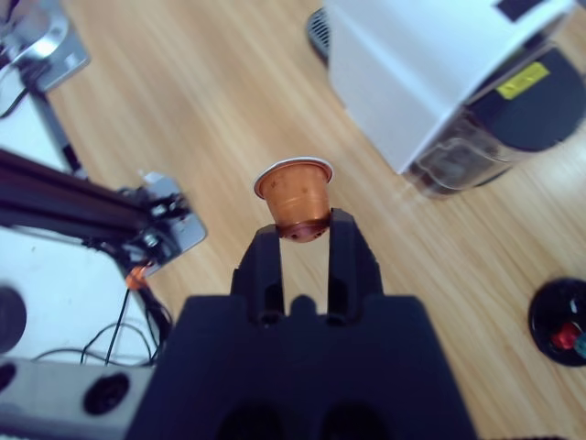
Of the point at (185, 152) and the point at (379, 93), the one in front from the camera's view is the point at (379, 93).
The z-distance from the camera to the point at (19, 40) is 0.400 m.
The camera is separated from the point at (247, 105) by 0.408 m.
